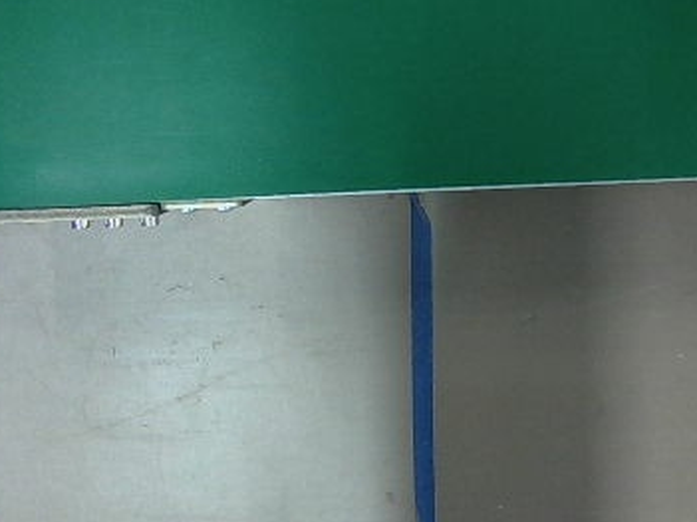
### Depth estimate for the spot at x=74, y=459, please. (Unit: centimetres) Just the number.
46.2

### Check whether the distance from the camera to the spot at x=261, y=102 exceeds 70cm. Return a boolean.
false

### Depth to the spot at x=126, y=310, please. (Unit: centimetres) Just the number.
45.0

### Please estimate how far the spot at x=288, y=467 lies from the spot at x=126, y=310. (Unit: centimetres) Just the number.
11.2

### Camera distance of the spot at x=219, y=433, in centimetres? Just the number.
45.8

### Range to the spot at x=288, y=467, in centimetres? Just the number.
46.0

